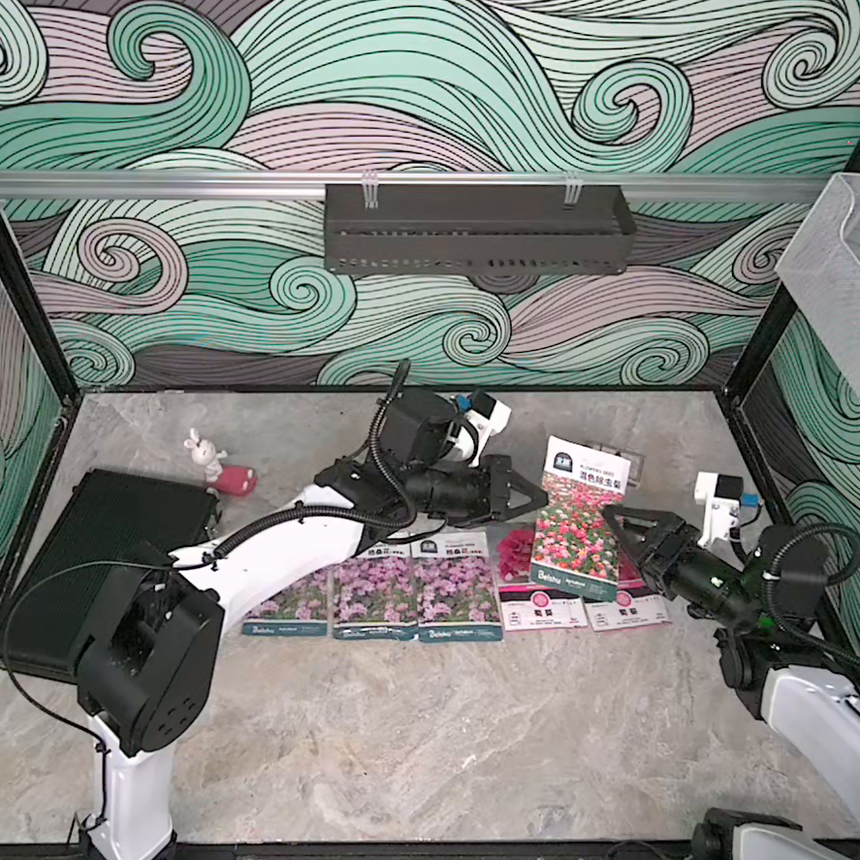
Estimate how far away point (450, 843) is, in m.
0.78
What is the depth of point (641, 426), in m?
1.19
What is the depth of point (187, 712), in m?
0.52
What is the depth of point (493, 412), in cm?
78.5
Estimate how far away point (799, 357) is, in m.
1.10
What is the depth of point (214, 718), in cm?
87.1
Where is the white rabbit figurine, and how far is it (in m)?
(205, 451), 1.047 m
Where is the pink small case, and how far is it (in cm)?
(233, 479), 110.2 cm
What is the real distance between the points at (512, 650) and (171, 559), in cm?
56.0
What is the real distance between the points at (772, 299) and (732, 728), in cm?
66.9
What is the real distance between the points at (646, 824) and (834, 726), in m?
0.34
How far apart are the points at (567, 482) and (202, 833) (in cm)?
57.2
